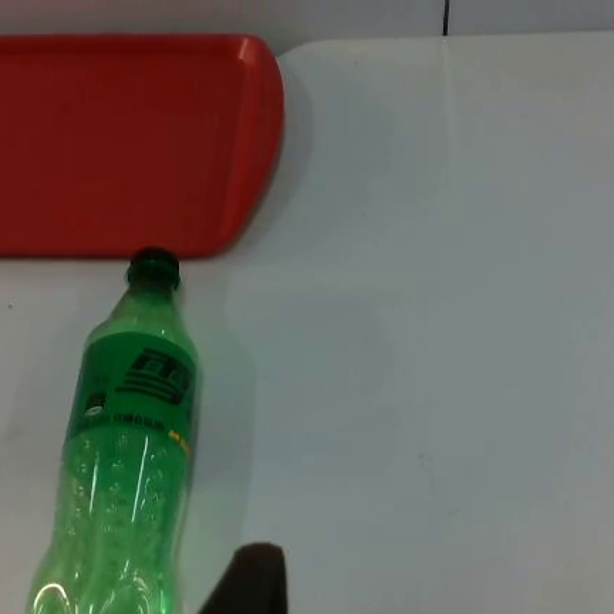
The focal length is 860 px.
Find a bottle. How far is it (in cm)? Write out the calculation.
Pixel: (103, 586)
Opposite edges: (62, 454), (190, 468)
Size in the image = sqrt((190 - 62)^2 + (468 - 454)^2) = 129 px
Actual size: about 6.1 cm
Distance from the camera = focal length * actual size / size in the image = 860 * 6.1 / 129 = 40.7 cm
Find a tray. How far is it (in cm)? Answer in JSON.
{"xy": [49, 145], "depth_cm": 64.8}
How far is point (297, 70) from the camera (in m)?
0.716
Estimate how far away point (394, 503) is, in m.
0.451
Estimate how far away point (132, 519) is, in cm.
39.5
